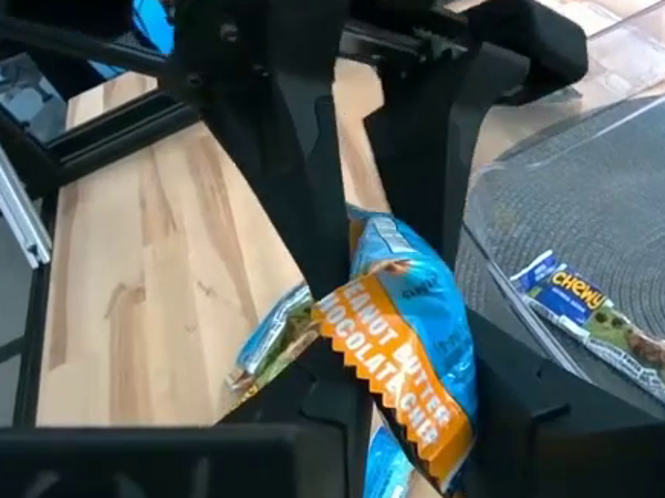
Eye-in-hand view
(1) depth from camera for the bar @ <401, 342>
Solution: The distance from the camera to the bar @ <401, 342> is 7.1cm.
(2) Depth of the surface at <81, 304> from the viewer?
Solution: The camera is separated from the surface at <81, 304> by 45.3cm.
